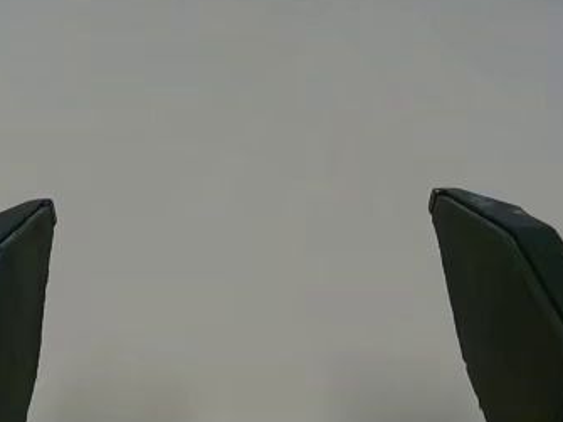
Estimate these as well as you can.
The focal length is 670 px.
Give the depth of the spot at (222, 281) relative to the camera. (Unit: m) Answer in a sentence. The camera is 0.217m from the spot at (222, 281).
Quick one: the spot at (271, 397) or the spot at (536, 298), which is farther out from the camera? Answer in a sentence. The farther one is the spot at (271, 397).
Depth to the spot at (66, 251), please. (Unit: m) Answer in a sentence. The depth is 0.224m.
distance camera the spot at (106, 290)
(Unit: m) Tell me briefly. Roughly 0.211m from the viewpoint.
Work out how far the spot at (153, 86) is from the camera's viewpoint. (Unit: m) Answer in a sentence. I'd say 0.319m.
